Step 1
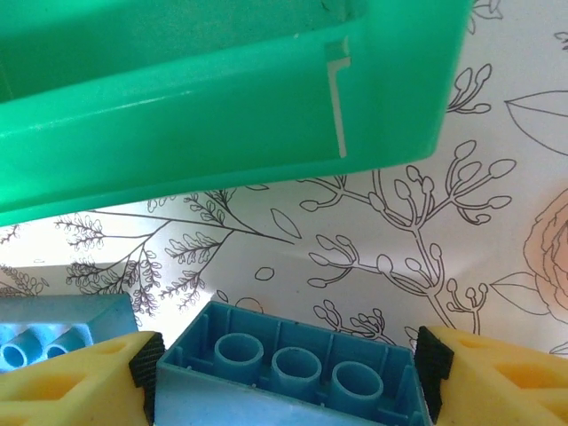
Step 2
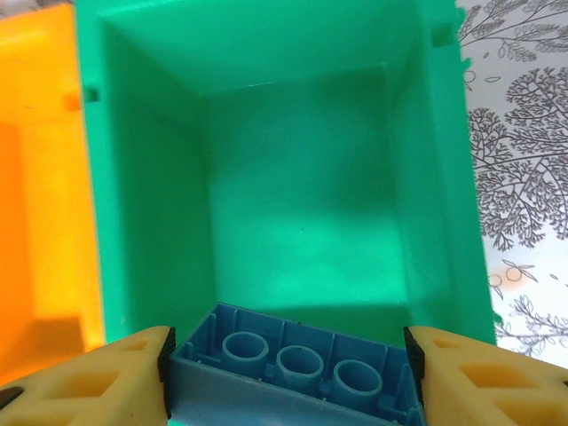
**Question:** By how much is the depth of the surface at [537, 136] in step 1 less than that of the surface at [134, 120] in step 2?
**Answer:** 5 cm.

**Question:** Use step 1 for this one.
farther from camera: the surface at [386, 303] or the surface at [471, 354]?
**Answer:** The surface at [386, 303].

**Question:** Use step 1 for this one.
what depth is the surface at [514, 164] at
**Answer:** 8 cm.

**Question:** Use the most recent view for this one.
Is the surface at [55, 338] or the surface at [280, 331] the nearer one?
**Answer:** The surface at [280, 331].

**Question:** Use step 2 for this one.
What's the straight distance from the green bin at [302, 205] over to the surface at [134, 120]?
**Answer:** 9 cm.

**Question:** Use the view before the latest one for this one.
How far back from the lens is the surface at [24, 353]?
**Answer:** 10 cm.

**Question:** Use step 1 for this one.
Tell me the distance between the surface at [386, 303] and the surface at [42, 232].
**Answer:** 12 cm.

